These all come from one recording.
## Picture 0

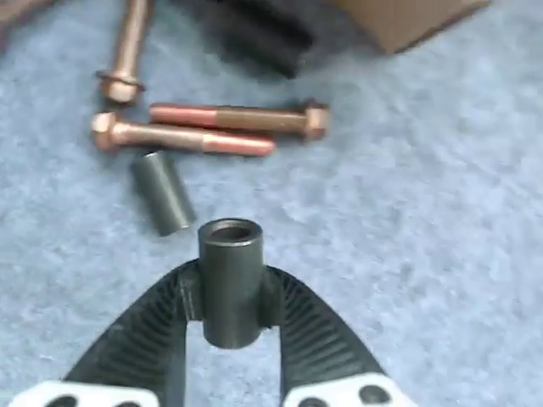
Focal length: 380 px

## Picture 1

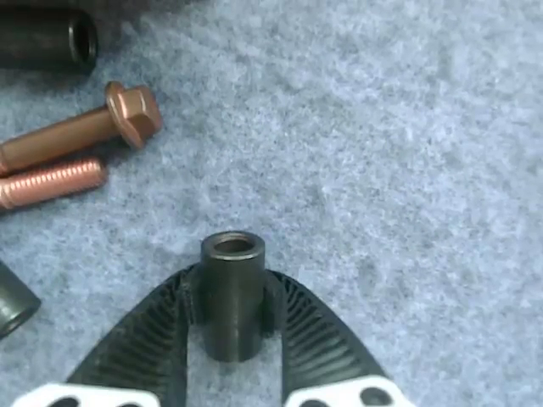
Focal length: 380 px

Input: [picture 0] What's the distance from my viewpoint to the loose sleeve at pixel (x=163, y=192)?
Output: Its depth is about 17 cm.
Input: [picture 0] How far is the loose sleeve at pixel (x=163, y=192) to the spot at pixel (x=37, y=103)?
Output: roughly 7 cm
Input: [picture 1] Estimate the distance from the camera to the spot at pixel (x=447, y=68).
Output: Maybe 14 cm.
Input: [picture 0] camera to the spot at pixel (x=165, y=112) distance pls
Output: Its depth is about 17 cm.
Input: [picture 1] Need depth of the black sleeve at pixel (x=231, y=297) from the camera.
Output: 11 cm from the camera.
